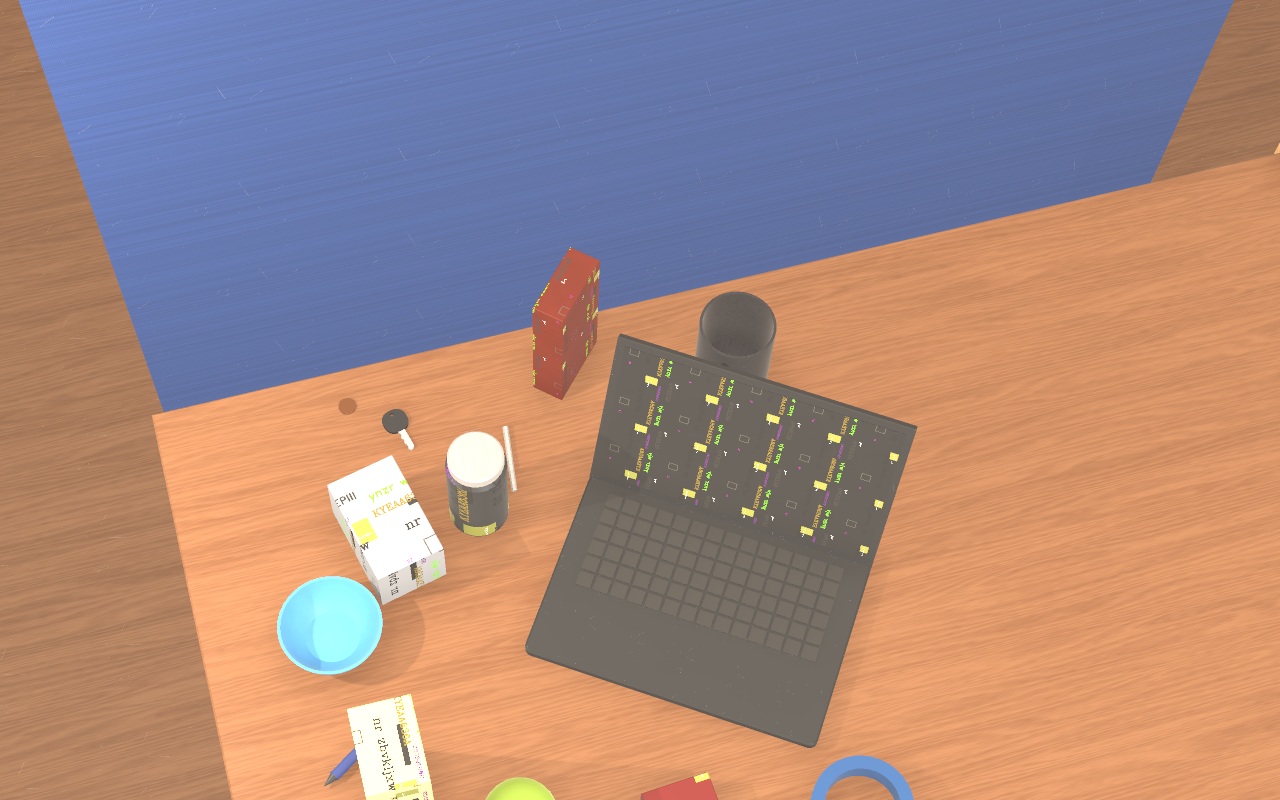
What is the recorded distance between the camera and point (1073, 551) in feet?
7.462

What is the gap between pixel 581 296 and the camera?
2206 millimetres

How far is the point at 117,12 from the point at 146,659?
109.3 centimetres

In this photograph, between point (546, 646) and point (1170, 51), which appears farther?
point (1170, 51)

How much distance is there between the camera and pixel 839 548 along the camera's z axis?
224.0cm

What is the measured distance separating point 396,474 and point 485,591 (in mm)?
155

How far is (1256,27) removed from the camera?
134.12 inches

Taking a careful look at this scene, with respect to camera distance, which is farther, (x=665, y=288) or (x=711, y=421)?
(x=665, y=288)

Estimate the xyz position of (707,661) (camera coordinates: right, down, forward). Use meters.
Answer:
(0.070, 0.270, 2.188)

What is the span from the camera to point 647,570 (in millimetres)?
2231

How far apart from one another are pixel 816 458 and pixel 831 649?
20.1 cm

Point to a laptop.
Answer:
[721,541]

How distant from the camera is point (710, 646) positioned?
219.5 cm

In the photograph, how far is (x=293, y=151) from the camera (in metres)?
2.315

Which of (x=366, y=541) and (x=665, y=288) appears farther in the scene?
(x=665, y=288)

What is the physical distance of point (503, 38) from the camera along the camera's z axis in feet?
7.366

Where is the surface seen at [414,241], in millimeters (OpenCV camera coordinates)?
(-271, -191, 2545)

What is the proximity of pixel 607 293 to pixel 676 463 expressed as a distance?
1.971ft
